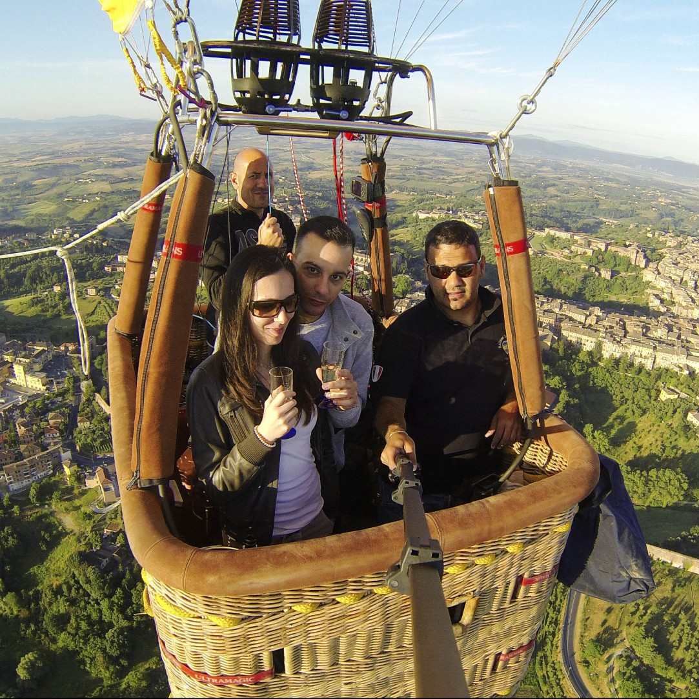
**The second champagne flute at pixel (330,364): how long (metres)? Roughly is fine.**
0.2 m

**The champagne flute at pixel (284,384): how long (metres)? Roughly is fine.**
0.2 m

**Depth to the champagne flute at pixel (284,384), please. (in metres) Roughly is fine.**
1.9 m

